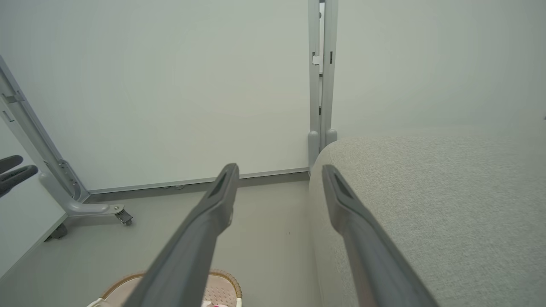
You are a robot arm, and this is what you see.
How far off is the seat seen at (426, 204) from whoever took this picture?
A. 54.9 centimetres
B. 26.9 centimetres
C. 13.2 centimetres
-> B
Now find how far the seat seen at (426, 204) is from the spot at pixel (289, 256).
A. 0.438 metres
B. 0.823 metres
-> A
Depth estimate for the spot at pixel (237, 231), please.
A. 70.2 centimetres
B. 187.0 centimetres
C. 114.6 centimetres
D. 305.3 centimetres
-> A
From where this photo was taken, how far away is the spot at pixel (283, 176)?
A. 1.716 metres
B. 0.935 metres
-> B
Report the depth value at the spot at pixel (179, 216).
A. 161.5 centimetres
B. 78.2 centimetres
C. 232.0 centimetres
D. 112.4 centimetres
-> B
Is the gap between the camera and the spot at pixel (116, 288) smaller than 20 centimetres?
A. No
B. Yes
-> A
